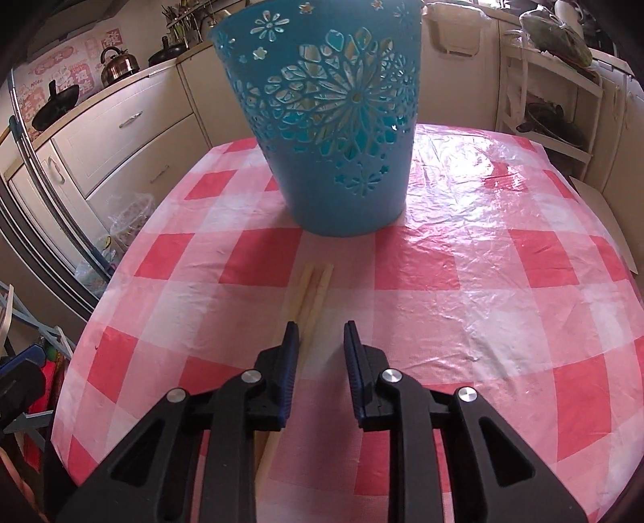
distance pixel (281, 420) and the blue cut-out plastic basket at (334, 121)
12.7 cm
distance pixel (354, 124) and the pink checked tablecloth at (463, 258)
10.8 cm
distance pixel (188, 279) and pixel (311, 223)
10.5 cm
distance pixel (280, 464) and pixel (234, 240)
16.4 cm
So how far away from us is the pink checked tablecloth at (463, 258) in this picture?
14.5 cm
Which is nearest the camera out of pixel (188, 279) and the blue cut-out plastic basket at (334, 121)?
the blue cut-out plastic basket at (334, 121)
